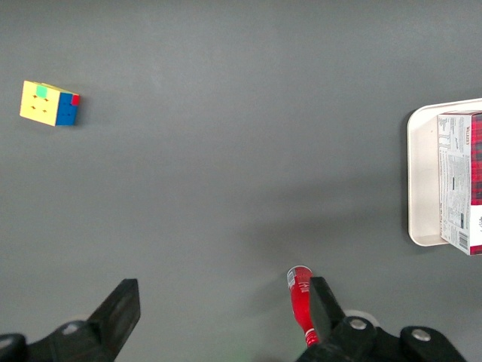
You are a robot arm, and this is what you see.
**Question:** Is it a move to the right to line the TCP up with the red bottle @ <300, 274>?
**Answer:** Yes.

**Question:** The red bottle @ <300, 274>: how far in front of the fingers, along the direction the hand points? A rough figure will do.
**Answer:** 14 in.

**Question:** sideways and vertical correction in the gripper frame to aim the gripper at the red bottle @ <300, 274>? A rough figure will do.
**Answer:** Right 5 in / down 7 in.

